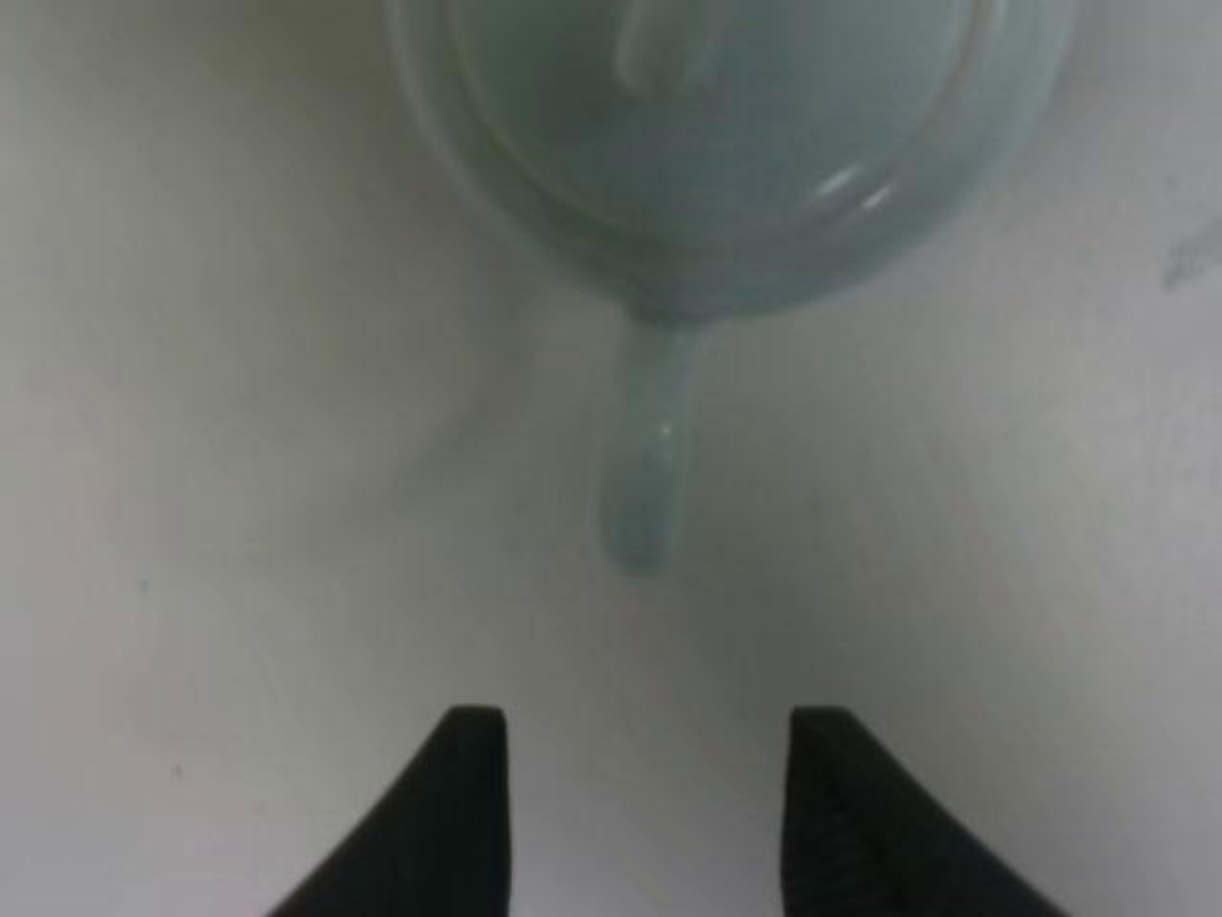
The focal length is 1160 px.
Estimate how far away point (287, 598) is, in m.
0.22
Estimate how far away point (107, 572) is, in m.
0.22
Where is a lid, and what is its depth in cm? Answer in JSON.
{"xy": [694, 123], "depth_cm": 17.5}
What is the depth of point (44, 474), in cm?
21.6
